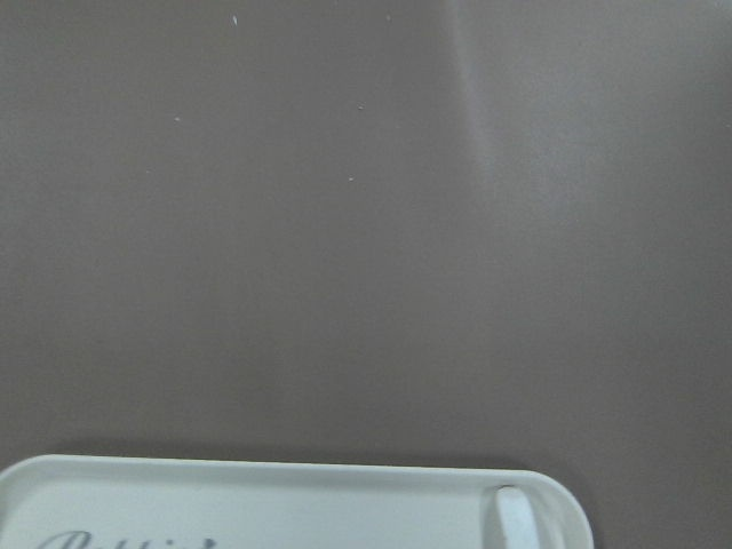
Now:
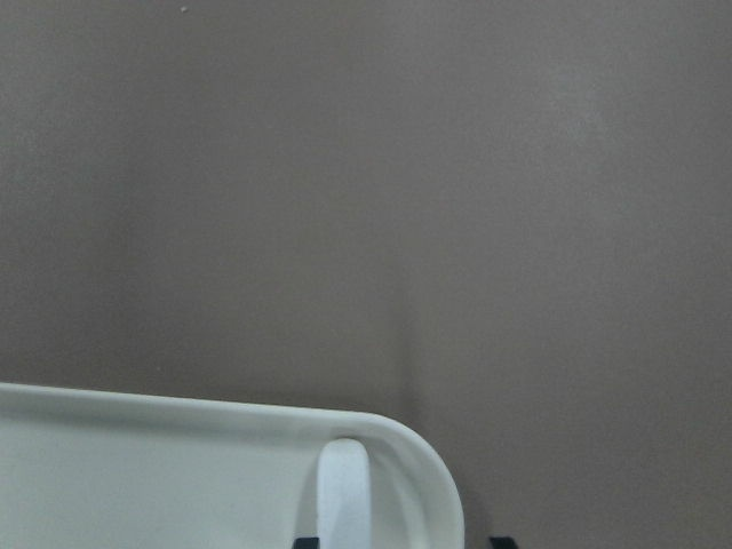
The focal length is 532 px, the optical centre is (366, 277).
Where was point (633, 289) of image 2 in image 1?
[672, 366]
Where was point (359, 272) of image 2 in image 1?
[494, 365]
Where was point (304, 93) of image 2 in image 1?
[436, 234]
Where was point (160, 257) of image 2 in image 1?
[361, 363]
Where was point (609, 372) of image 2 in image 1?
[662, 424]
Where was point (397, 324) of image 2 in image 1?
[524, 400]
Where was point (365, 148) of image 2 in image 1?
[484, 273]
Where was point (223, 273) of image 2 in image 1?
[404, 372]
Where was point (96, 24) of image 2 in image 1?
[282, 188]
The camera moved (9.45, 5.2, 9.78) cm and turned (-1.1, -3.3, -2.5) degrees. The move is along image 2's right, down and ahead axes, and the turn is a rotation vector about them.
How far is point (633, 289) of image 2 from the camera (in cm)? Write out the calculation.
Same point in image 1: (672, 366)
Lens distortion: small
Corrected for the turn = (672, 366) rotated by (1.1, 3.3, 2.5) degrees = (709, 373)
Disparity in y = 373 - 289 = 84 px
Pixels from centre = 373 - 277 = 96 px
Depth = (focal length * move down - pixels from centre * move ahead) / disparity = (532 * 5.2 - 96 * 9.78) / 84 = (2766.4 - 938.88) / 84 = 1827.52 / 84 = 21.8 cm
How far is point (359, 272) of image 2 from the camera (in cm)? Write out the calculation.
Same point in image 1: (494, 365)
Lens distortion: small
Corrected for the turn = (494, 365) rotated by (1.1, 3.3, 2.5) degrees = (523, 362)
Disparity in x = 523 - 359 = 164 px
Pixels from centre = 523 - 366 = 157 px
Depth = (focal length * move right - pixels from centre * move ahead) / disparity = (532 * 9.45 - 157 * 9.78) / 164 = (5027.4 - 1535.46) / 164 = 3491.94 / 164 = 21.3 cm
